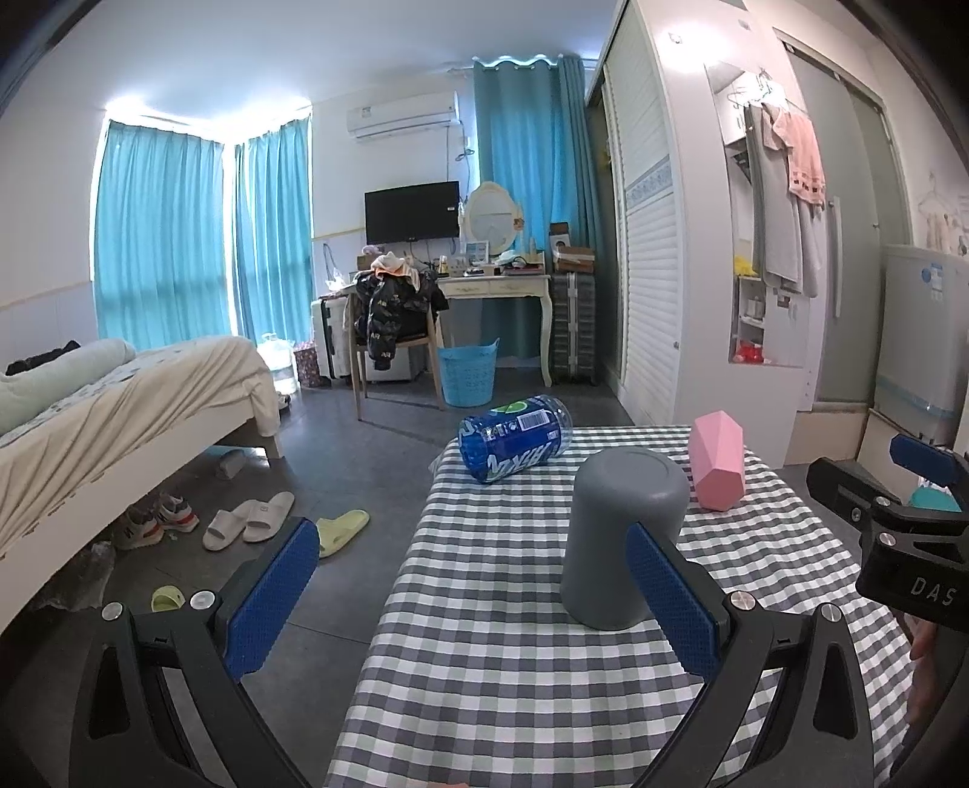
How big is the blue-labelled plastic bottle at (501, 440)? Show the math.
True span ≈ 12.2 cm
Endpoints: (462, 456), (569, 414)
Span in the image = √((569 - 462)² + (456 - 414)²) = 115 px
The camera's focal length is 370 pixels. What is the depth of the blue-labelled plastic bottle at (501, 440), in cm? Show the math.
Depth = focal length · true span / span in the image = 370 · 12.2 / 115 = 39.3 cm
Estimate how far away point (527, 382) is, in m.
2.407
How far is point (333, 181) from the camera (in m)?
2.474
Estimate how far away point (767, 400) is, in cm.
107.8
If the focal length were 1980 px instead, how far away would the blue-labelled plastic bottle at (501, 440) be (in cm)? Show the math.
Depth = focal length · true span / span in the image = 1980 · 12.2 / 115 = 210.1 cm
